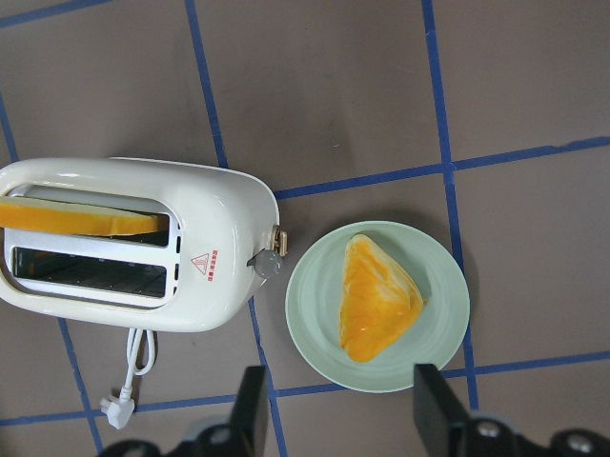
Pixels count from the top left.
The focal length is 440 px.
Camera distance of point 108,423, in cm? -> Point 108,423 has a depth from the camera of 57.3 centimetres.
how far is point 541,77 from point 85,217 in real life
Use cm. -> Measured in 3D, the distance from point 85,217 to point 541,77 is 43.6 centimetres.
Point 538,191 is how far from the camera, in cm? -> Seen from the camera, point 538,191 lies at a depth of 46.7 centimetres.
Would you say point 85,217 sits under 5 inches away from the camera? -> nope
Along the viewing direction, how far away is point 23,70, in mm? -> In this image, the depth of point 23,70 is roughly 492 millimetres.
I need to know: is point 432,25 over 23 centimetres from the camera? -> yep
